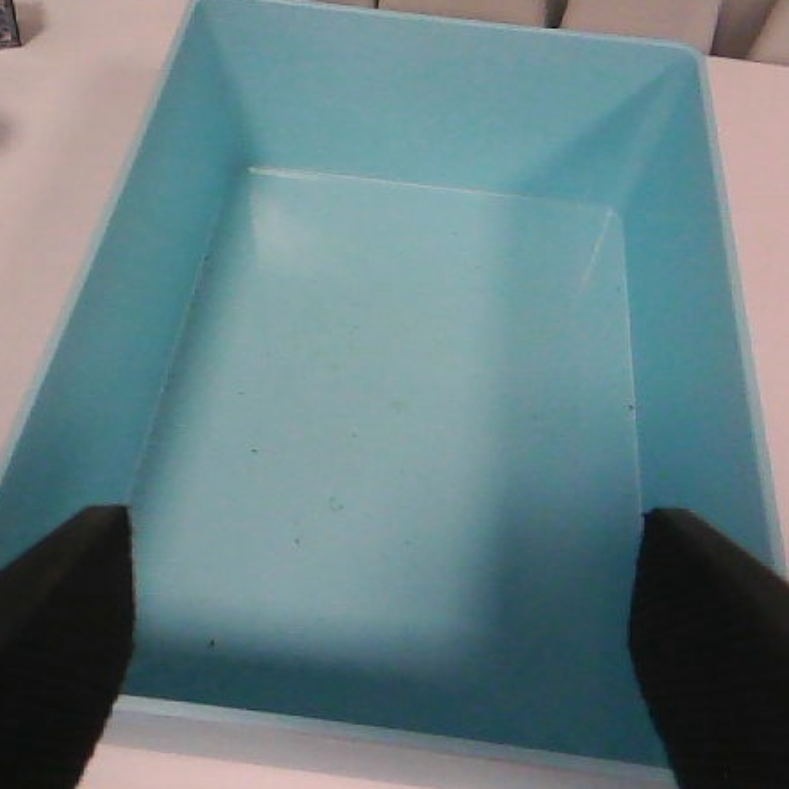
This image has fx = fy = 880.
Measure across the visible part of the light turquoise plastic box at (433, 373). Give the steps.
Actual size ≈ 23.2 cm
Edge pixels: (66, 324), (758, 417)
Size in pixels = √((758 − 66)² + (417 − 324)²) = 698 px
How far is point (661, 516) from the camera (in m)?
0.11
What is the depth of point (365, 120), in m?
0.45
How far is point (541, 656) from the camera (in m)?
0.34
